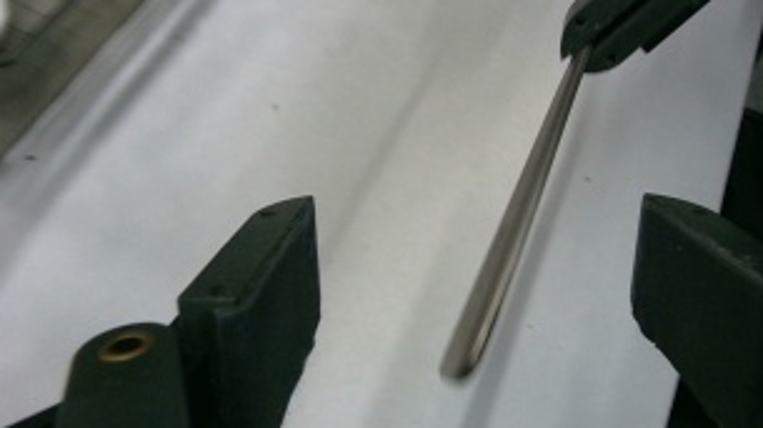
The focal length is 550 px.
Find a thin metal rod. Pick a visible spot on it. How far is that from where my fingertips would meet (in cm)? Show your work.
Where the fingertips would meet: at (480, 232), depth ≈ 11.4 cm
Thin metal rod: at (474, 329), depth ≈ 20.4 cm
Ahead = object depth − fingertip depth = 20.4 − 11.4 = 9.0 cm
Right of the fingertips ≈ 0.5 cm
Down from the fingertips ≈ 4.2 cm
Total distance = √(ahead² + right² + down²) = √(9.0² + 0.5² + 4.2²) = 9.9 cm
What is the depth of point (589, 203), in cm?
23.3
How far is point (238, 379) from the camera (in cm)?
6.8
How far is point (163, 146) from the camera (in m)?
0.21
